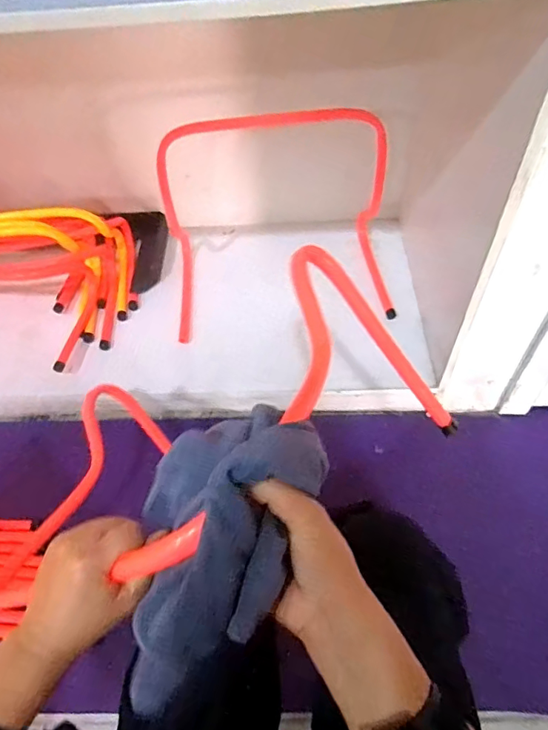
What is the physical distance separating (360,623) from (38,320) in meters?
1.072

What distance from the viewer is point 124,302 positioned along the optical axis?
3.858 feet

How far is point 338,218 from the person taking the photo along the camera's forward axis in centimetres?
135.7

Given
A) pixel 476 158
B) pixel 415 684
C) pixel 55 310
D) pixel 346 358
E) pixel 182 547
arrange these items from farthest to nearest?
pixel 55 310 → pixel 346 358 → pixel 476 158 → pixel 182 547 → pixel 415 684

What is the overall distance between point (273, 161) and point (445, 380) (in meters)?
0.669

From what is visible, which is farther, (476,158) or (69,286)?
(69,286)

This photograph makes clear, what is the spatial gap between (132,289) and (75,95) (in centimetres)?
42.6

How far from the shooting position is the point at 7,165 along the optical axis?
45.10 inches

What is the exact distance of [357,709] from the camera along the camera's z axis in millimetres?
310

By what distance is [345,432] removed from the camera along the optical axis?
105.2cm

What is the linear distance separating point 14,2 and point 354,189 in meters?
0.892

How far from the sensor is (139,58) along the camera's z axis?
3.399 feet

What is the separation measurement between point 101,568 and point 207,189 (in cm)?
104.2

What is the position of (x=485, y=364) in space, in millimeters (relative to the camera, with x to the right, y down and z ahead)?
(400, -1, 939)

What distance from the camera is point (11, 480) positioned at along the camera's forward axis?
1101mm

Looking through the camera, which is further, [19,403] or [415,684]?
[19,403]

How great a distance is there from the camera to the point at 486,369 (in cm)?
95.4

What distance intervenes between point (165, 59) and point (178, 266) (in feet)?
1.463

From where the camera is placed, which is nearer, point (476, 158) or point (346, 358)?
point (476, 158)

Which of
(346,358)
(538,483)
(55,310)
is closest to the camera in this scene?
(538,483)

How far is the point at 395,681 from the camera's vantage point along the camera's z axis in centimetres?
30.6

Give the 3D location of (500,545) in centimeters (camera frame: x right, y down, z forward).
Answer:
(41.7, 33.1, 91.1)

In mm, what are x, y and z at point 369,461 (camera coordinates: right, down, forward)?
(202, 205, 1051)
